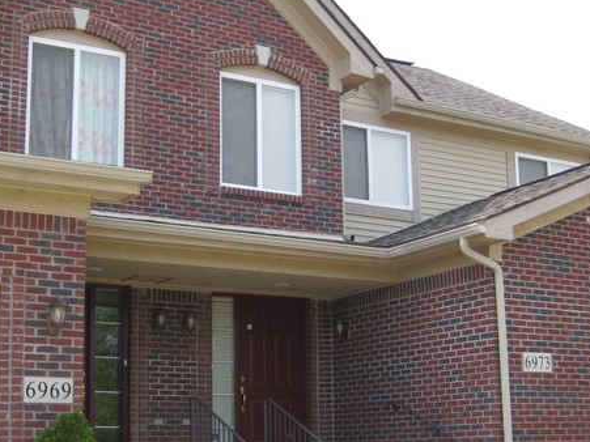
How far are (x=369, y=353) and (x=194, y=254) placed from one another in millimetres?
3025

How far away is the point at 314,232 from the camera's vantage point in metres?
13.6

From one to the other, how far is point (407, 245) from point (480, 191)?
15.4 feet

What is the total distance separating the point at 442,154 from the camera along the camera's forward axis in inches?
650

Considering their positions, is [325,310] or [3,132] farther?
[325,310]

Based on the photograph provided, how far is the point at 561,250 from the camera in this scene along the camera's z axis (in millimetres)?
12337

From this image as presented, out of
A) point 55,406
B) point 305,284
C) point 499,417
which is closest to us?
point 55,406

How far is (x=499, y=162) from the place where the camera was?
17229 mm

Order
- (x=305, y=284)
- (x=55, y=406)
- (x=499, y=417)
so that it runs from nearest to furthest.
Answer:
(x=55, y=406) → (x=499, y=417) → (x=305, y=284)

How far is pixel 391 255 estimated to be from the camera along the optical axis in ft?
42.0

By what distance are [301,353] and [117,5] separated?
5.19m

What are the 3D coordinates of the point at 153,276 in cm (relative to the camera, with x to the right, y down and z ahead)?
(-171, 67, 1261)

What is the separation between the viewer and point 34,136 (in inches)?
479

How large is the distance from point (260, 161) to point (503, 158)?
5.39 m

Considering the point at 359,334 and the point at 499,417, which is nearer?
the point at 499,417

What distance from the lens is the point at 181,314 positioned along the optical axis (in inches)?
521

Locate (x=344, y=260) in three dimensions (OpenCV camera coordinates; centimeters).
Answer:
(61, 49, 1278)

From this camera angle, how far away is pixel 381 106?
15871 millimetres

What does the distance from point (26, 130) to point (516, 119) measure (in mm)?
8678

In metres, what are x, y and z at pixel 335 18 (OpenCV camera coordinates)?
(0.55, -2.72, 14.23)

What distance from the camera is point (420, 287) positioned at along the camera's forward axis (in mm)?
12773

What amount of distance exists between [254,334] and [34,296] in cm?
525

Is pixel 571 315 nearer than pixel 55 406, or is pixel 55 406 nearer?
pixel 55 406
